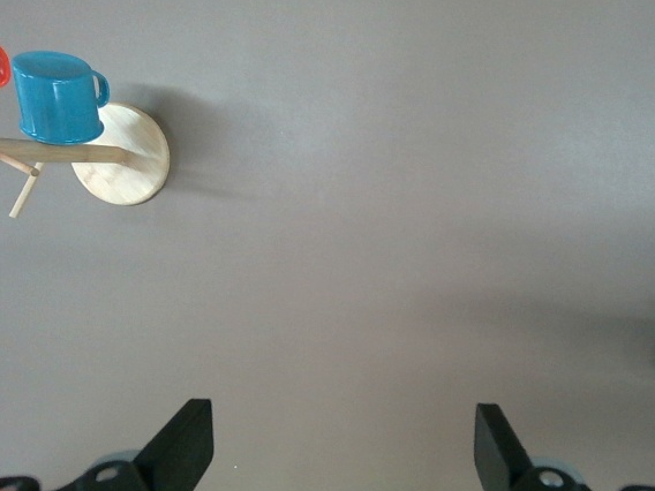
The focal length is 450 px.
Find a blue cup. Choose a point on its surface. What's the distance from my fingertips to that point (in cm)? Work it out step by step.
Where the fingertips would meet: at (344, 428), depth ≈ 16.4 cm
Blue cup: at (60, 102), depth ≈ 43.5 cm
Forward = object depth − fingertip depth = 43.5 − 16.4 = 27.1 cm
Right of the fingertips ≈ -29.6 cm
Down from the fingertips ≈ -21.7 cm
Total distance = √(forward² + right² + down²) = √(27.1² + (-29.6)² + (-21.7)²) = 45.6 cm
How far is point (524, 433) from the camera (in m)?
0.649
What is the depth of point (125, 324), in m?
0.639
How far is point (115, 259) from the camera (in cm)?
62.0
